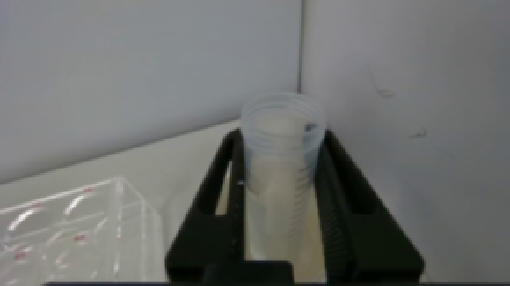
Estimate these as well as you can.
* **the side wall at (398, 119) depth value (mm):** 173
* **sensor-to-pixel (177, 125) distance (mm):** 316
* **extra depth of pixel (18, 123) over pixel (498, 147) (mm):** 143
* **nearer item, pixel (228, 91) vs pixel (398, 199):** pixel (398, 199)
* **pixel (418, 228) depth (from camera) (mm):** 186
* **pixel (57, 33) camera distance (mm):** 211
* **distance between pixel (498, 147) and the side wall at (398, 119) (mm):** 63
